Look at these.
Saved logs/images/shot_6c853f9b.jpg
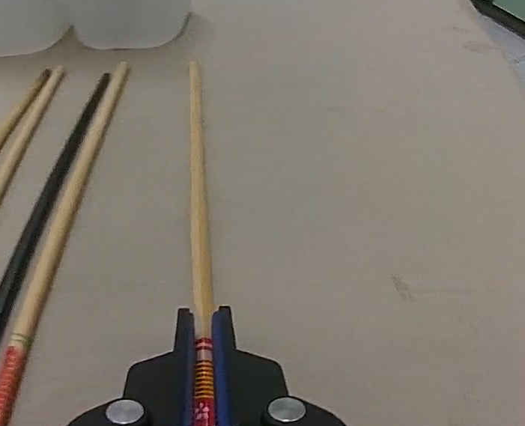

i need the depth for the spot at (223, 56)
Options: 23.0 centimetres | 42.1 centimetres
23.0 centimetres
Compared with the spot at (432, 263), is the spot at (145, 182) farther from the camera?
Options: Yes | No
Yes
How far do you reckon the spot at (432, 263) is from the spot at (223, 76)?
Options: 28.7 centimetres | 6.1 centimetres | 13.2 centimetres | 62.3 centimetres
13.2 centimetres
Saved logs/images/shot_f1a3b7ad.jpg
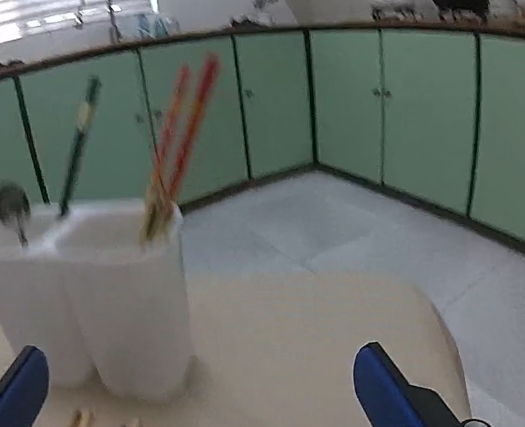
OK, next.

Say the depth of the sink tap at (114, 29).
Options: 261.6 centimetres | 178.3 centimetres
178.3 centimetres
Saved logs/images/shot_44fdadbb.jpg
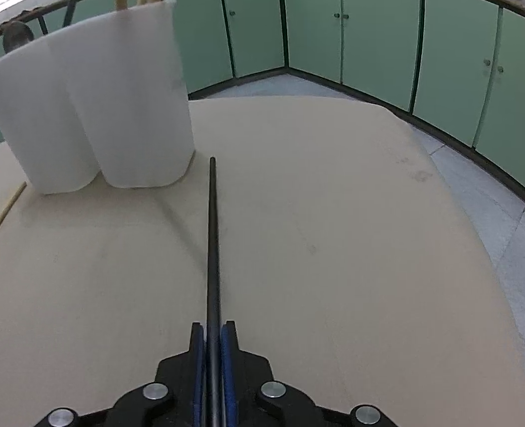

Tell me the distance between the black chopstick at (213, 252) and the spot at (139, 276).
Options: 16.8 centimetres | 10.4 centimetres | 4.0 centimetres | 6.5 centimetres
4.0 centimetres
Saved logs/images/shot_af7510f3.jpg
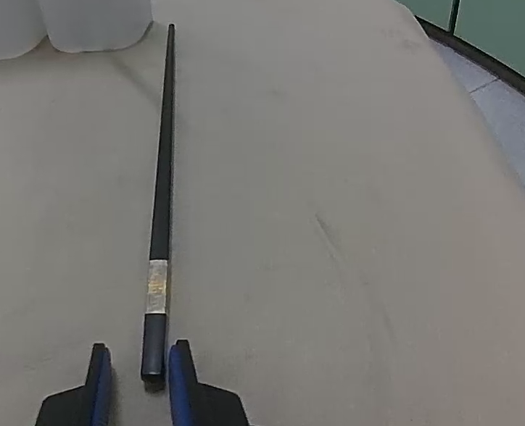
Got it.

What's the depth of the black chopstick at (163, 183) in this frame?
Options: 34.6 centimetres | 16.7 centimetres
16.7 centimetres
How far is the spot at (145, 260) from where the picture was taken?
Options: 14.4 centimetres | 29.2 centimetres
14.4 centimetres
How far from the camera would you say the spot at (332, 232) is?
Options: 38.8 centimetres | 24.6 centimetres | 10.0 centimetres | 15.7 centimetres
15.7 centimetres
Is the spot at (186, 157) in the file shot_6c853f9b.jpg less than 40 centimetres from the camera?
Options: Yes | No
Yes
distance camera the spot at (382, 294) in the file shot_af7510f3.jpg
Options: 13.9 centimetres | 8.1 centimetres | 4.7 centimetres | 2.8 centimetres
13.9 centimetres
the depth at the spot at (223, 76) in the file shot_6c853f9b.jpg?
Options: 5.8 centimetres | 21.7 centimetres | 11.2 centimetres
21.7 centimetres
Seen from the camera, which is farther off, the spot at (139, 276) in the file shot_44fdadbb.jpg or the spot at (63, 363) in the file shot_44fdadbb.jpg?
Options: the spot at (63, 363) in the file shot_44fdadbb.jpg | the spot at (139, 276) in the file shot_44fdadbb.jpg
the spot at (139, 276) in the file shot_44fdadbb.jpg
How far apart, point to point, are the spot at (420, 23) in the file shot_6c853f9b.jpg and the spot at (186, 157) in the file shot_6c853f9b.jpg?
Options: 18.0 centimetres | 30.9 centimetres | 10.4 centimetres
18.0 centimetres
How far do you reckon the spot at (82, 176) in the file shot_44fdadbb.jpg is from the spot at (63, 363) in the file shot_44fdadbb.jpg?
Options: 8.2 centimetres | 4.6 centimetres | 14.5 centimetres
14.5 centimetres
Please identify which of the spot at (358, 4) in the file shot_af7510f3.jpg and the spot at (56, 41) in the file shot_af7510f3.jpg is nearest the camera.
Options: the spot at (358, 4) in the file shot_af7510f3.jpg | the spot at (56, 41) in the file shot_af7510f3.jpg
the spot at (56, 41) in the file shot_af7510f3.jpg
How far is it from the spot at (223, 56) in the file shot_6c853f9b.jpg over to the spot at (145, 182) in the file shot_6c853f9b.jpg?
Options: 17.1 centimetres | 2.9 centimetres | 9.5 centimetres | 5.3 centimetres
9.5 centimetres
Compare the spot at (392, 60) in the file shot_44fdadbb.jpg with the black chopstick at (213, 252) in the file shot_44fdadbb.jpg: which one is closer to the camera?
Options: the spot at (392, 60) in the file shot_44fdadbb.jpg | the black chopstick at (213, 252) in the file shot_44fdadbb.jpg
the black chopstick at (213, 252) in the file shot_44fdadbb.jpg
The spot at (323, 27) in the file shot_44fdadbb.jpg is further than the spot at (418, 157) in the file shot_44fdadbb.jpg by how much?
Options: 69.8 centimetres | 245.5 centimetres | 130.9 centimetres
130.9 centimetres
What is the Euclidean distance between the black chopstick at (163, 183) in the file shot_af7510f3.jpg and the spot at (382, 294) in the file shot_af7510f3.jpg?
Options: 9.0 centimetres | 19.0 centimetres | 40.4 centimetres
9.0 centimetres
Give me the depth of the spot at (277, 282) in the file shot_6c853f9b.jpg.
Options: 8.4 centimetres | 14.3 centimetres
14.3 centimetres
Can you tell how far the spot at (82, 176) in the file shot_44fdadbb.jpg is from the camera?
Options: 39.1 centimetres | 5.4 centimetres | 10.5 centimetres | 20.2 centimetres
20.2 centimetres
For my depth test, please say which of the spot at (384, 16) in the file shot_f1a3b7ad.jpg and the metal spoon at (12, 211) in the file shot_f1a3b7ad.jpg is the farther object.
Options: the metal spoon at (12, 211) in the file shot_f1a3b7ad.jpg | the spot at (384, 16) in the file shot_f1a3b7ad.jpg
the spot at (384, 16) in the file shot_f1a3b7ad.jpg
